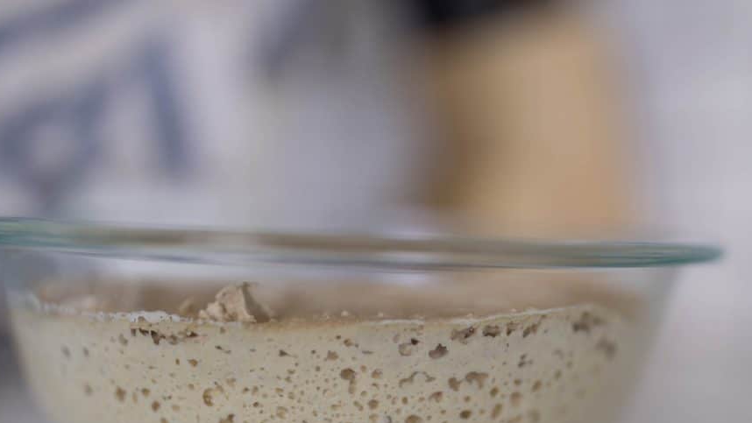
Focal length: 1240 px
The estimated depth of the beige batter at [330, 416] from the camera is 36.3 cm.
